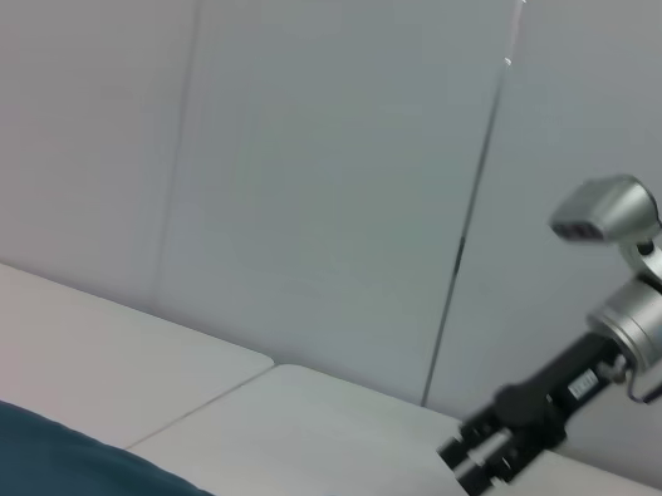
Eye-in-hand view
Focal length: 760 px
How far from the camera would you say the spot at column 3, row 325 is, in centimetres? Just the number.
84.9
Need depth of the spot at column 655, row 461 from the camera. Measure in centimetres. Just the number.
81.1
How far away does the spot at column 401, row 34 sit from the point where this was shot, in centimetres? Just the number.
85.4
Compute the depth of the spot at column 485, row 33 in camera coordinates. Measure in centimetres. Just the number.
82.4
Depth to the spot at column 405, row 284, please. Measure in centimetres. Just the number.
88.5
